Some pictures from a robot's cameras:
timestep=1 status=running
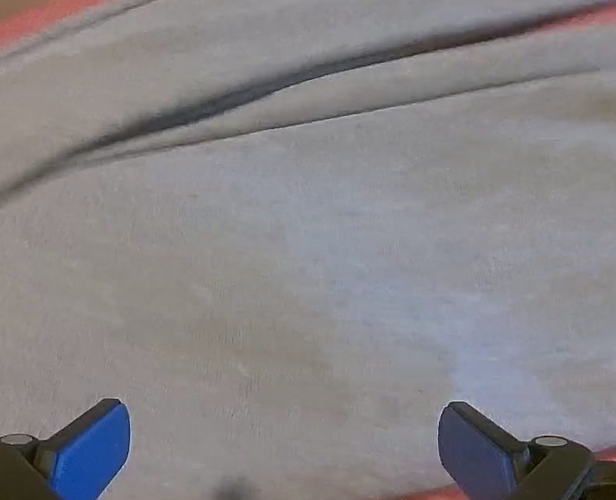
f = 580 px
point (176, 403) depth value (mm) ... 251
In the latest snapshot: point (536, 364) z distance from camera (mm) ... 212
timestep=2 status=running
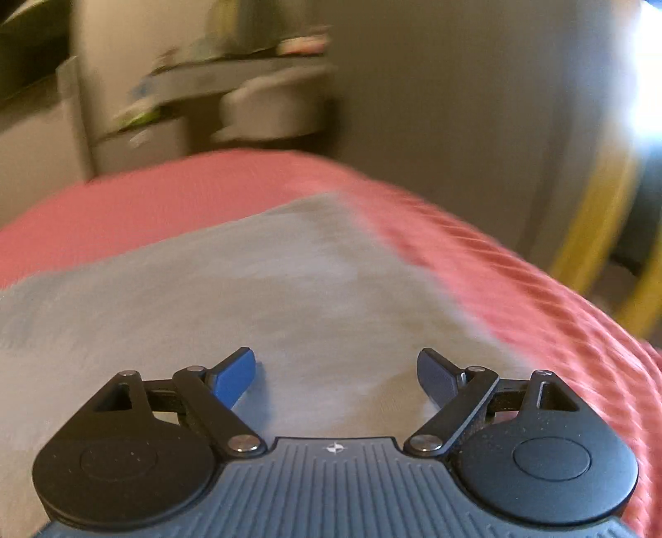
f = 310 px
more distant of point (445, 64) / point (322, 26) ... point (322, 26)
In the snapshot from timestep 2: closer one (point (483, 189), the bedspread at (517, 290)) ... bedspread at (517, 290)
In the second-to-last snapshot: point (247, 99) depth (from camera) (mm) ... 346
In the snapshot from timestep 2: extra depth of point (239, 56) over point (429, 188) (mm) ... 270
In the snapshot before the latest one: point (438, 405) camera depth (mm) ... 213
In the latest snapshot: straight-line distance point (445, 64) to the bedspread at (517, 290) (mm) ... 875
